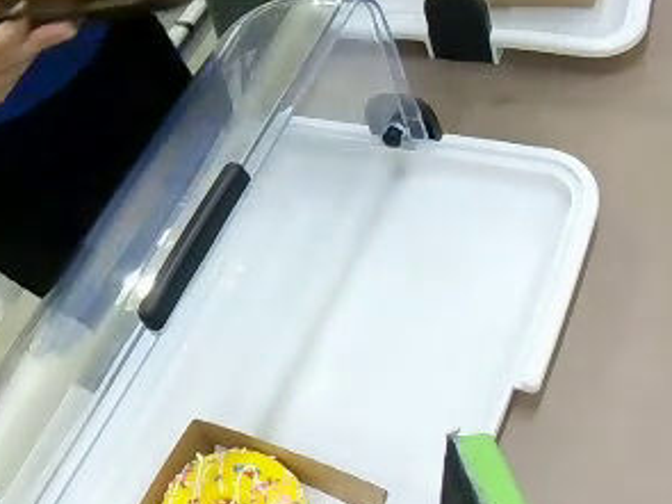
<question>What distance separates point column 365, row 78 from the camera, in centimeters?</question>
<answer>approx. 58.4cm</answer>
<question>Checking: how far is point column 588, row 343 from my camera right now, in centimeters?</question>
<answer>approx. 51.6cm</answer>
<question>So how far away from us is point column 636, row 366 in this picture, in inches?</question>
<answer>approx. 19.6in</answer>
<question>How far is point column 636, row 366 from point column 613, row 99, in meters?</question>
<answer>approx. 0.229m</answer>
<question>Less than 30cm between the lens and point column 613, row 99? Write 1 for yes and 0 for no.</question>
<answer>0</answer>
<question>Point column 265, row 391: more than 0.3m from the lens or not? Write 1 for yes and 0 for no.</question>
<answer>1</answer>
